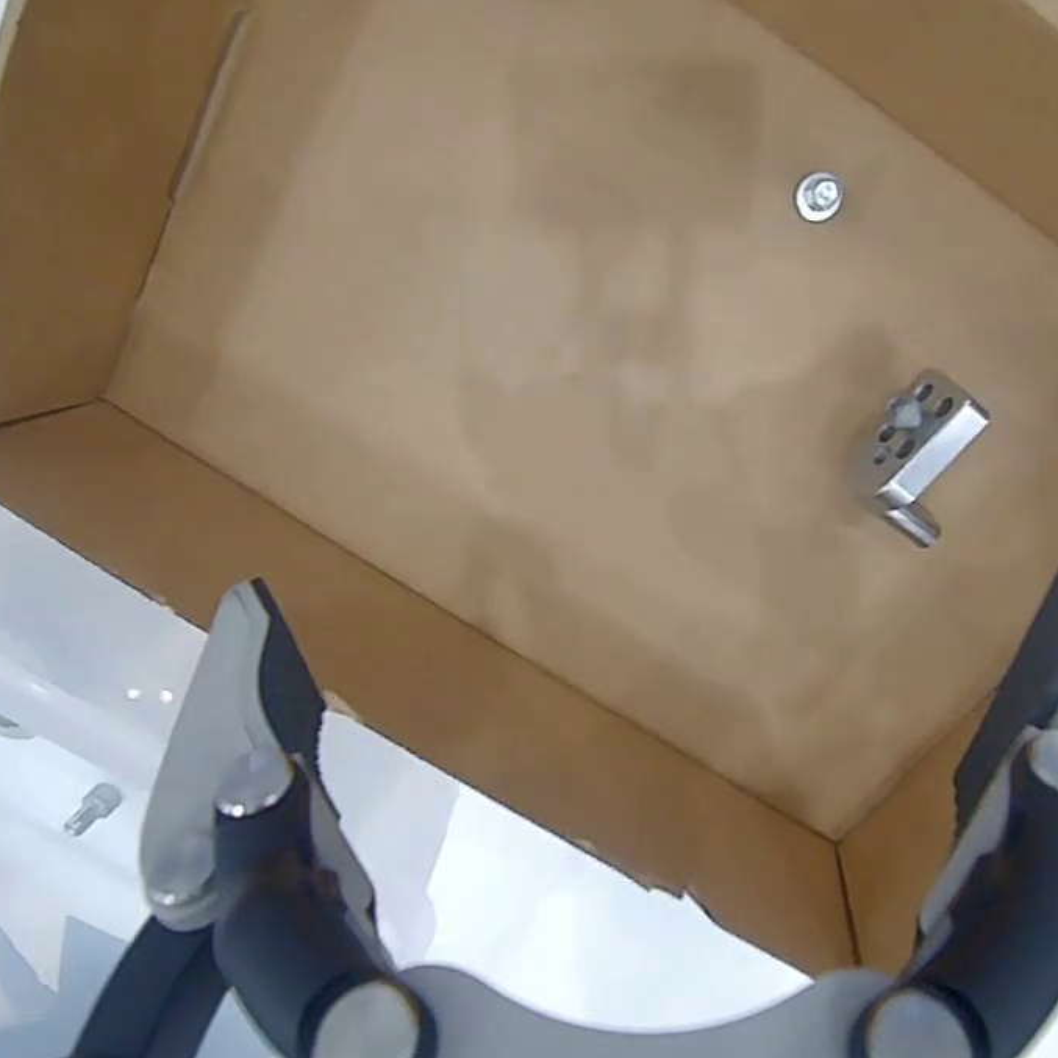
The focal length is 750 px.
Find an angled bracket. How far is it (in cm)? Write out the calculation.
Location: (922, 457)
Edge pixels: (883, 516), (963, 389)
Size in the image = √((963 - 883)² + (516 - 389)²) = 150 px
Physical size ≈ 4.0 cm
Distance from the camera = focal length · physical size / size in the image = 750 · 4.0 / 150 = 20.0 cm
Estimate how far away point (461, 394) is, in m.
0.23
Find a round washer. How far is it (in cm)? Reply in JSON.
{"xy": [814, 197], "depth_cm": 20.4}
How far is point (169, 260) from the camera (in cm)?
22.3
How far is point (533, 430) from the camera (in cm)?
23.4
